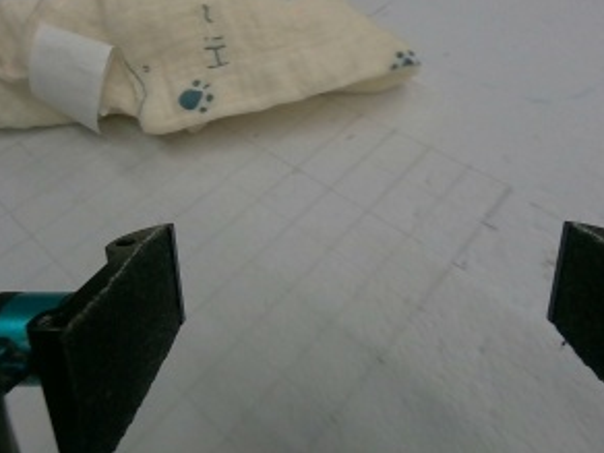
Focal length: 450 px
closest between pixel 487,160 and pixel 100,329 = Pixel 100,329.
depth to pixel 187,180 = 198 mm.
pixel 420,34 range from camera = 263 mm.
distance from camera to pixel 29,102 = 218 mm.
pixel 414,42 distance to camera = 257 mm.
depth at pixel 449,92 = 228 mm.
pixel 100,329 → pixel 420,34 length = 254 mm.
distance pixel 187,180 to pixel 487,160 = 132 mm.
